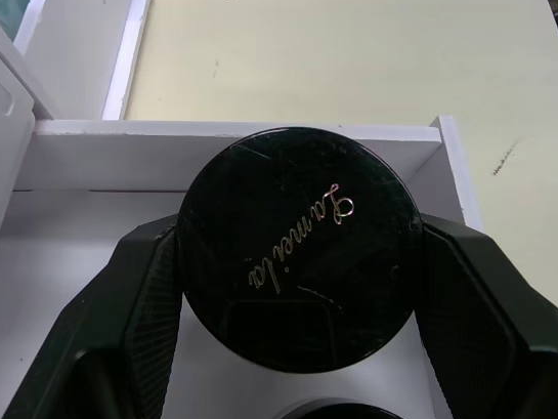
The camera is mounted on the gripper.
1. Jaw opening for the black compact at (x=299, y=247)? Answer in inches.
I'd estimate 1.9in.
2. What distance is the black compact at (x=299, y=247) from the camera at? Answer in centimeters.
I'd estimate 7.8cm.
